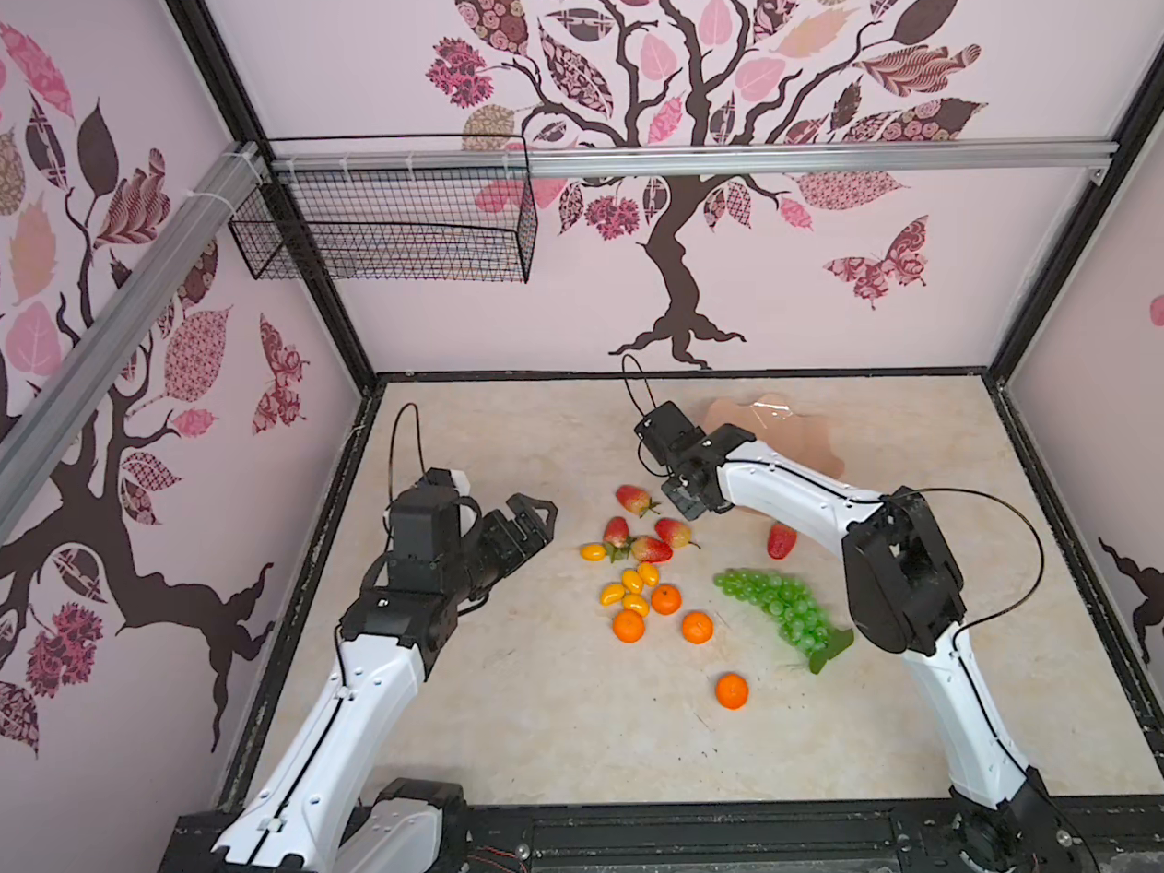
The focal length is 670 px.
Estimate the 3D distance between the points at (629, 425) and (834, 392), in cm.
37.5
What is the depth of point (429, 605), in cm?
58.2
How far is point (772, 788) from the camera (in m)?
0.804
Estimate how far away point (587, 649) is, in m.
0.910
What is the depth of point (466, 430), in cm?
115.5
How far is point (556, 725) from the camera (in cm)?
85.1
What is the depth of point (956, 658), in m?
0.614
